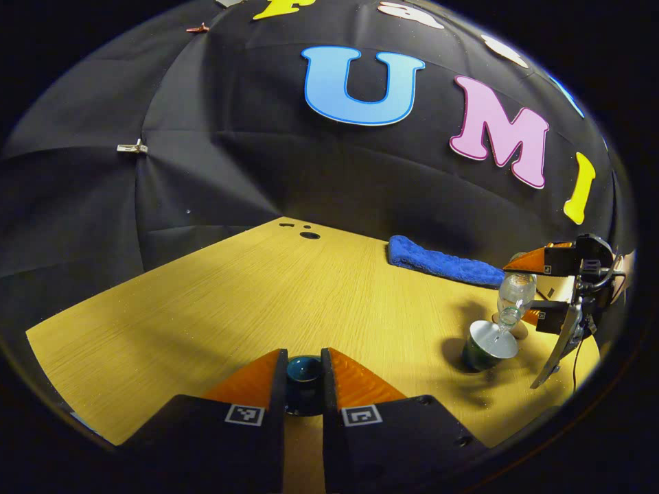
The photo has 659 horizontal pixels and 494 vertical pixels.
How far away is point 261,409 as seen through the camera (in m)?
0.060

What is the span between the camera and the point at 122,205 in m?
0.384

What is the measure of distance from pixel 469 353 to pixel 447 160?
51.1 centimetres

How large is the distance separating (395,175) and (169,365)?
2.024 feet

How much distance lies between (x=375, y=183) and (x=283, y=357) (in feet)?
1.797

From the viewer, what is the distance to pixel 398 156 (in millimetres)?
513

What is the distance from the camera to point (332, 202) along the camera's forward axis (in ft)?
2.055

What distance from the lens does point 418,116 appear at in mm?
443

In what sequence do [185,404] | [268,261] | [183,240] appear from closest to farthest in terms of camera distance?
[185,404] → [268,261] → [183,240]

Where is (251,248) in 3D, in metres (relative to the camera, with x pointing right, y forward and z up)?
(-0.156, 0.422, -0.004)

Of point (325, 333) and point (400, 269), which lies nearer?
point (325, 333)

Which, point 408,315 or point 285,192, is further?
point 285,192

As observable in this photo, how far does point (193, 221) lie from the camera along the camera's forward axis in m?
0.597

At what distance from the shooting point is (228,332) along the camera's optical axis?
18.5 cm

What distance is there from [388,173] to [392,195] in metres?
0.071

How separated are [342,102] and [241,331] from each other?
0.599 m

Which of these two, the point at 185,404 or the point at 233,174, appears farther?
the point at 233,174

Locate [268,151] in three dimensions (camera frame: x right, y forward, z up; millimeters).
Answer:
(-170, 576, 322)

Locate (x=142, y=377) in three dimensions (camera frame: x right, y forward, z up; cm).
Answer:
(-14.7, 9.7, -12.3)

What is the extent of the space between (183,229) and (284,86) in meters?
0.582

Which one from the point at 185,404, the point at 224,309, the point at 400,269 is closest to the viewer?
the point at 185,404

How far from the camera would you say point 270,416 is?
6.1cm

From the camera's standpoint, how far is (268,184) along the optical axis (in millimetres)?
635
